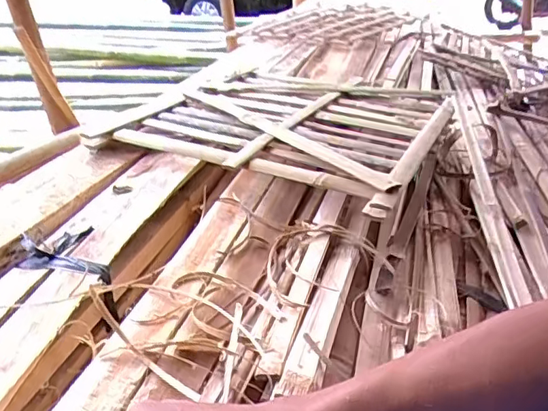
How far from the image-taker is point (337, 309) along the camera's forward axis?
1.828ft

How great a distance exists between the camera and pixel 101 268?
57.5 cm

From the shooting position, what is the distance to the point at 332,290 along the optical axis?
0.561 metres

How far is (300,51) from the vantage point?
1.446m

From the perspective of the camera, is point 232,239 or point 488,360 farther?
point 232,239

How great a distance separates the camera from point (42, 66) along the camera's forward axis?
965 millimetres

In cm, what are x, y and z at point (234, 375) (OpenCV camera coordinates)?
(-3.6, 15.3, 47.4)

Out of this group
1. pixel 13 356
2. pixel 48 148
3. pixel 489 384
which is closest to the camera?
pixel 489 384

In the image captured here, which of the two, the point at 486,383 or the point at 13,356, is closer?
the point at 486,383

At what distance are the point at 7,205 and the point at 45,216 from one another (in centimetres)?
5.3

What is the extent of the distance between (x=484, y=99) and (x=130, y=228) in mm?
872

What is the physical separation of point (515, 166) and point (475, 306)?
363 millimetres

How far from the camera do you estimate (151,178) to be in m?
0.754

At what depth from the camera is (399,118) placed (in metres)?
0.898

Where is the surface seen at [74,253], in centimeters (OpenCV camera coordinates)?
(-22.8, 5.5, 59.9)

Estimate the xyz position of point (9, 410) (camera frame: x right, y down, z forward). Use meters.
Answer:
(-0.239, 0.186, 0.476)

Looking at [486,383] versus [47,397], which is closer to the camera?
[486,383]

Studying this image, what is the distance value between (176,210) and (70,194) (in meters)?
0.143

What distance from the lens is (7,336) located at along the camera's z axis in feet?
1.595

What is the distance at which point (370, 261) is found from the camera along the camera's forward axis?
0.651 metres

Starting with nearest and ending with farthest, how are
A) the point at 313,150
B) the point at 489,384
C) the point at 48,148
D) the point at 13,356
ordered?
the point at 489,384
the point at 13,356
the point at 313,150
the point at 48,148

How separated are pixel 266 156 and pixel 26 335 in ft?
1.286

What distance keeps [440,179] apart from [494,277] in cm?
20.6
